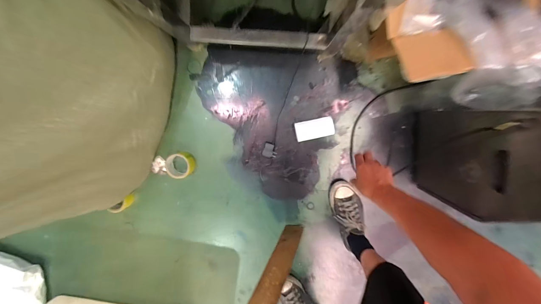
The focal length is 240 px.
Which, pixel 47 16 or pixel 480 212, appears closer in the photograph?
pixel 47 16

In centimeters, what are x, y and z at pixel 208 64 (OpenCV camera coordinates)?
(-21.8, -30.7, 85.7)

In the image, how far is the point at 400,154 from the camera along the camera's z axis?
879 millimetres

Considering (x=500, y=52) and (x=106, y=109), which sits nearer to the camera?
(x=500, y=52)

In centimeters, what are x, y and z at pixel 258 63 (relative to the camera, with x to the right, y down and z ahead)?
(-4.0, -30.7, 84.0)

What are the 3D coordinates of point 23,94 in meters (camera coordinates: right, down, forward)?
(-0.483, -0.112, 0.477)

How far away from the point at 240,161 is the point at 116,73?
489 millimetres

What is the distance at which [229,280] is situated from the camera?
100.7 centimetres

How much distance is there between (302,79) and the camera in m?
0.849

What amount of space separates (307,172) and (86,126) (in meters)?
0.683

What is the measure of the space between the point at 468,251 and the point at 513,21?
1.660 feet

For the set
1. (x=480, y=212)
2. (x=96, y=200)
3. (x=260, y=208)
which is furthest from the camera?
(x=260, y=208)

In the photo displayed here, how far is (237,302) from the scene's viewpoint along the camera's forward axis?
100.1 cm

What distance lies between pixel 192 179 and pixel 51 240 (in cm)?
59.0

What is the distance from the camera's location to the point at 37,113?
1.668 ft

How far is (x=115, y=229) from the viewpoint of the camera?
37.56 inches

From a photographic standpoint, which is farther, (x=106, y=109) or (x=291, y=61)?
(x=291, y=61)

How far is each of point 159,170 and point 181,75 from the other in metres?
0.365

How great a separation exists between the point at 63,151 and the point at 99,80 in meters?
0.212

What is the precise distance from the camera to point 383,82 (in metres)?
0.852

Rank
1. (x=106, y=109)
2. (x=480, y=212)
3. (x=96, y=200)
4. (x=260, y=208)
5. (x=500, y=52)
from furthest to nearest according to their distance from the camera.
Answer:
(x=260, y=208) → (x=96, y=200) → (x=480, y=212) → (x=106, y=109) → (x=500, y=52)

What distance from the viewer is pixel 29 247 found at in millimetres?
979

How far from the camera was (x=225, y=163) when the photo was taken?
95.4 cm
